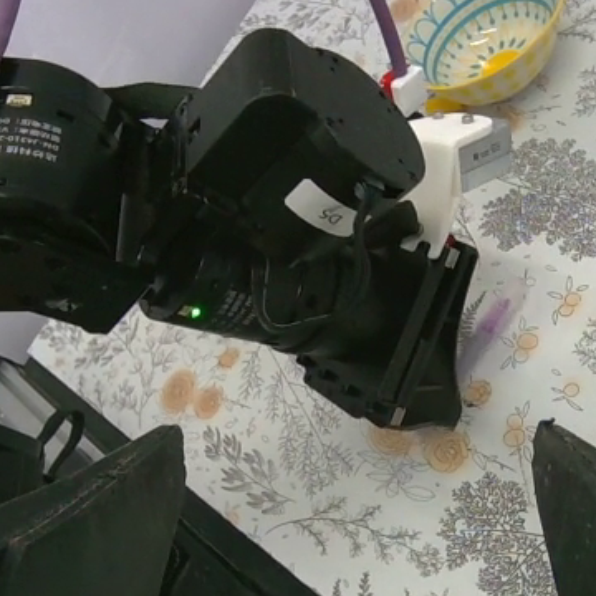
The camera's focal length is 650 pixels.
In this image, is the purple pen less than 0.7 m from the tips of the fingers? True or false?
True.
